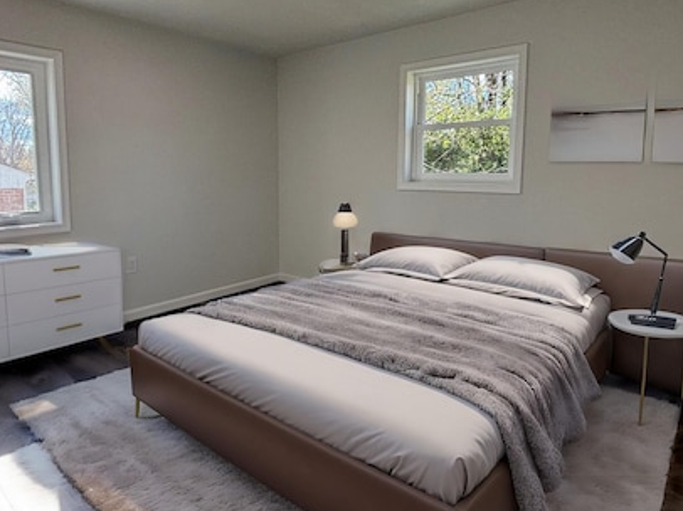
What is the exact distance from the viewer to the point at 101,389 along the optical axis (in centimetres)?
269

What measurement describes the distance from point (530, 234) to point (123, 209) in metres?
3.15

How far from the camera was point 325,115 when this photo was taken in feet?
13.8

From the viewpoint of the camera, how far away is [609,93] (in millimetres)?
2750

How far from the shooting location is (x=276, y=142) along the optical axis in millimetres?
4666

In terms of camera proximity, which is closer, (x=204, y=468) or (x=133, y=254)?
(x=204, y=468)

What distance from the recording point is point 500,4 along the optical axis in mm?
3030

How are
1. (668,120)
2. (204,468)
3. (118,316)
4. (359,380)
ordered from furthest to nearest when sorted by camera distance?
1. (118,316)
2. (668,120)
3. (204,468)
4. (359,380)

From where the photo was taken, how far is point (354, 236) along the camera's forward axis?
166 inches

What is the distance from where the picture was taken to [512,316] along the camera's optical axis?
2.30 metres

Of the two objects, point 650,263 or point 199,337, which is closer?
point 199,337

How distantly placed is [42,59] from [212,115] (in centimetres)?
139

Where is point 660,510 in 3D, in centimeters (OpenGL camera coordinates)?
(118, -93, -180)

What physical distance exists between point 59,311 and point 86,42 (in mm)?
1955

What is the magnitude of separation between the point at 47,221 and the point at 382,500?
3108 millimetres

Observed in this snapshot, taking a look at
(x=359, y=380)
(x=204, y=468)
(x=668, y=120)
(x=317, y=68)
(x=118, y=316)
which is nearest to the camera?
(x=359, y=380)

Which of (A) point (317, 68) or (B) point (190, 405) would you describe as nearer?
(B) point (190, 405)

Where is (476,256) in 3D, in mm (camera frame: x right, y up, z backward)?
(1003, 16, -3360)

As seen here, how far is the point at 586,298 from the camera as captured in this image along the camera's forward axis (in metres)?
2.58

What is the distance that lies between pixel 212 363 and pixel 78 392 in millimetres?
1234

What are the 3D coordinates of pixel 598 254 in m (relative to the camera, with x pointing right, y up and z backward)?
(1.65, 0.03, -2.92)

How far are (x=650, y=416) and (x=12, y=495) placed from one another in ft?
9.67

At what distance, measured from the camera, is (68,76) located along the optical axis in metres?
3.08
